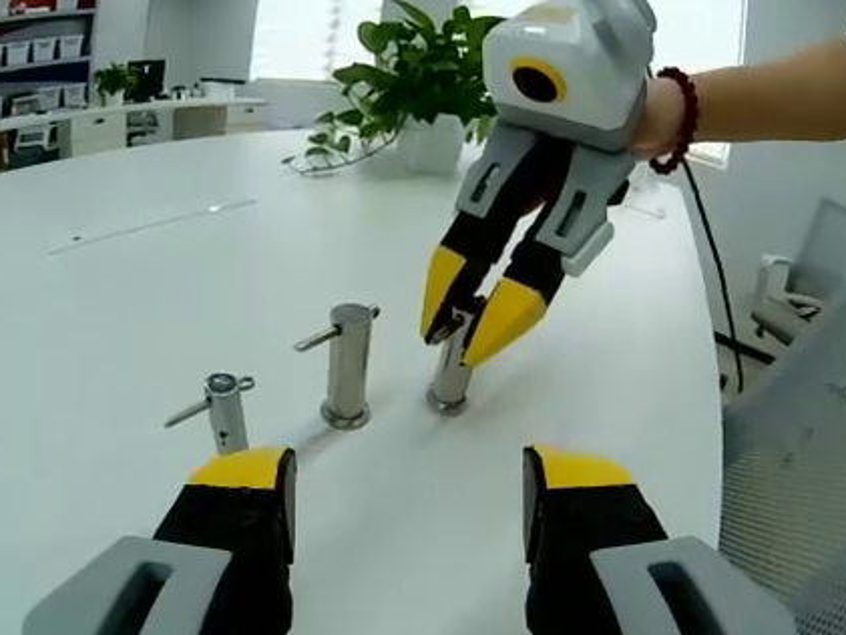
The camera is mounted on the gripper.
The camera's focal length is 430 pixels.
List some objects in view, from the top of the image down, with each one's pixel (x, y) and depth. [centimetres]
black monitor: [149, 73], 283.9 cm
green potted plant: [113, 81], 244.2 cm
green potted plant: [423, 91], 75.5 cm
white storage box: [75, 95], 344.1 cm

